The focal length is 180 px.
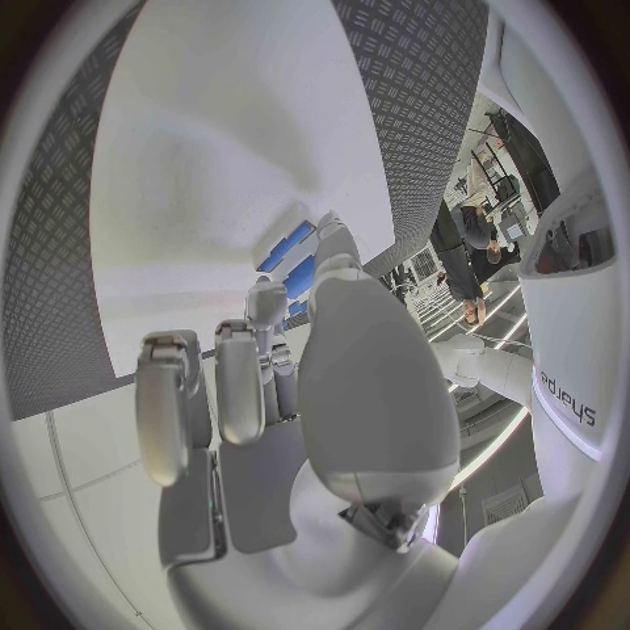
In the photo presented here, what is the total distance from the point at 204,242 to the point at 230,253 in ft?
0.088

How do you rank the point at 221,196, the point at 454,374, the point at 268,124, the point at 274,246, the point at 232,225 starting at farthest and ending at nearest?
the point at 454,374 > the point at 274,246 > the point at 232,225 > the point at 221,196 > the point at 268,124

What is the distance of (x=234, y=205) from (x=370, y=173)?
0.106 meters

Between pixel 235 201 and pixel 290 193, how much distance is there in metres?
0.036

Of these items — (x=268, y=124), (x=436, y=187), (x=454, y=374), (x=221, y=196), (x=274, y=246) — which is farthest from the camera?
(x=454, y=374)

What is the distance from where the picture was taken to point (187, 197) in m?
0.069

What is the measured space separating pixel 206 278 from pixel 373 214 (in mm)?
181

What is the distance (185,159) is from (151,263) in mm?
63

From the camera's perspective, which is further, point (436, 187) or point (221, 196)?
point (436, 187)

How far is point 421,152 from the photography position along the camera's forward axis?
120mm

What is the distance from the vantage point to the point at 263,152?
72 millimetres

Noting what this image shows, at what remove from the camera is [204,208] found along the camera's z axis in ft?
0.264

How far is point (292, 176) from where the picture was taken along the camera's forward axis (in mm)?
94

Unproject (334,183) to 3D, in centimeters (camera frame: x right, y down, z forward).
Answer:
(1.8, -7.6, 11.4)

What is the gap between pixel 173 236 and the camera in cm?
8.3

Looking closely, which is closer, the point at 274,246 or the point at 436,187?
the point at 274,246

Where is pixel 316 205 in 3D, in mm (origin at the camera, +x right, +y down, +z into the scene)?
(6, -68, 128)

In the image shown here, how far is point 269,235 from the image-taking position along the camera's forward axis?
130 millimetres

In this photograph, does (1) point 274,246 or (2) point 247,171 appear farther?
(1) point 274,246

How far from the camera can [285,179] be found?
0.093m

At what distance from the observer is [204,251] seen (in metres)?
0.108

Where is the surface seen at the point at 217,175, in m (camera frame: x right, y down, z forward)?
(-0.045, -0.054, 0.070)

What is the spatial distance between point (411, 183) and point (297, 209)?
0.145 meters
